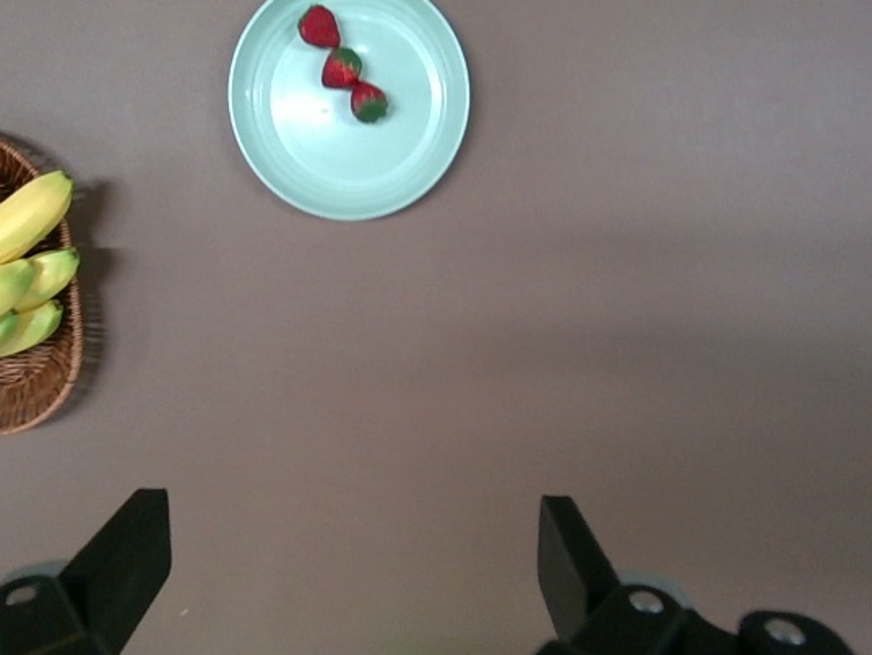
To reach the plate at (x=341, y=168), the hand has to go left.
To be level with the small red green-topped strawberry at (x=369, y=103), the gripper must still advance 36.2 cm.
Measured from the camera, the plate at (x=341, y=168) is 54.7 cm away.
The vertical component of the small red green-topped strawberry at (x=369, y=103)'s offset from the gripper axis, in the wrist image, is 18.5 cm up.
